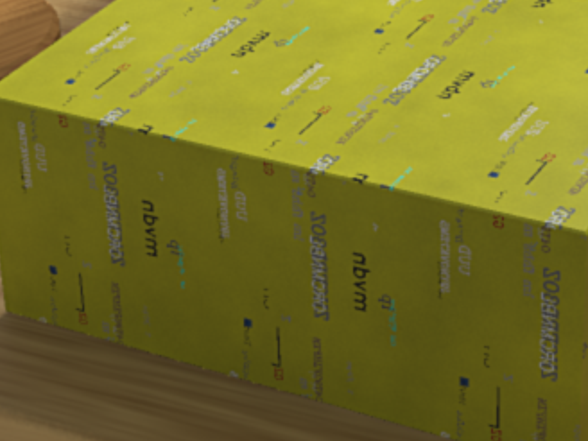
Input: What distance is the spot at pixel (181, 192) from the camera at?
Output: 26in
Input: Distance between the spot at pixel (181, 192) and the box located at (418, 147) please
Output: 3in
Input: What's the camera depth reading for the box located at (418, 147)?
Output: 26in
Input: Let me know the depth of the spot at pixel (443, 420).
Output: 26in
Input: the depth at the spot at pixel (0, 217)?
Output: 28in
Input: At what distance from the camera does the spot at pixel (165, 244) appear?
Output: 27in
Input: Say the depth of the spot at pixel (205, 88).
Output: 27in
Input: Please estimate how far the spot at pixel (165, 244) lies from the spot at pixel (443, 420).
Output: 4in
